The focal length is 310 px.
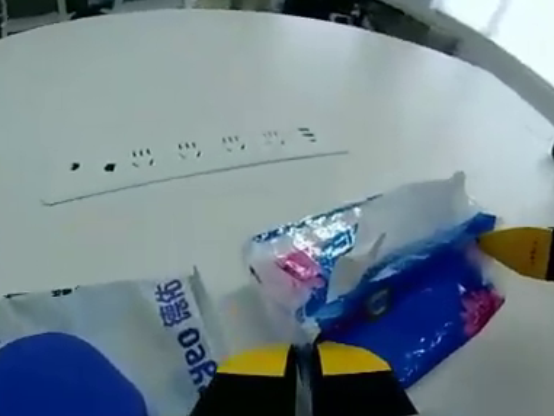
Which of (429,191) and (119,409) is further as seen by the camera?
(429,191)

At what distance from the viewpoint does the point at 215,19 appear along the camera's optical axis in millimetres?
576

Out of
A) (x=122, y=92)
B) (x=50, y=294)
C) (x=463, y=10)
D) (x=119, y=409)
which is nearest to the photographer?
(x=119, y=409)

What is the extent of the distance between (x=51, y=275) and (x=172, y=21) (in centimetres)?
57.5

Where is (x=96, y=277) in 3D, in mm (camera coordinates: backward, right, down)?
(-167, -114, 43)

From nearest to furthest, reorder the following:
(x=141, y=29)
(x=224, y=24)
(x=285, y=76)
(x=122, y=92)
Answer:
(x=122, y=92), (x=285, y=76), (x=141, y=29), (x=224, y=24)

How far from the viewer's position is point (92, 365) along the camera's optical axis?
0.120 m

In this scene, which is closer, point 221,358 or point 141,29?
point 221,358

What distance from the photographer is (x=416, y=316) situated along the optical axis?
0.129 metres

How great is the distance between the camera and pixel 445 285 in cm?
13.6

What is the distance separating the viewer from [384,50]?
71.7 cm

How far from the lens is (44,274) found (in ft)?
0.511

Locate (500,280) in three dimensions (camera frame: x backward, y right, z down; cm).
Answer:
(-24.0, 22.0, 7.1)

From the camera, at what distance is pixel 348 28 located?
793 millimetres

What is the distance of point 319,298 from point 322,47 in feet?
1.928

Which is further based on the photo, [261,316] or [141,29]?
[141,29]

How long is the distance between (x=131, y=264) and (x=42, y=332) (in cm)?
7.5

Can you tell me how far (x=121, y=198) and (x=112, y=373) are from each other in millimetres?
131

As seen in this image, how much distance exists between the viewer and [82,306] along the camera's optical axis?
0.457ft

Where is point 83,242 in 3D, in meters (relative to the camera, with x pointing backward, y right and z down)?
(-0.180, -0.132, 0.022)

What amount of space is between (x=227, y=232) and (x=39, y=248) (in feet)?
0.458

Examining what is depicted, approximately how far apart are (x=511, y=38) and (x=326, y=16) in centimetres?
143.0

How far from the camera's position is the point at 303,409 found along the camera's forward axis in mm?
138
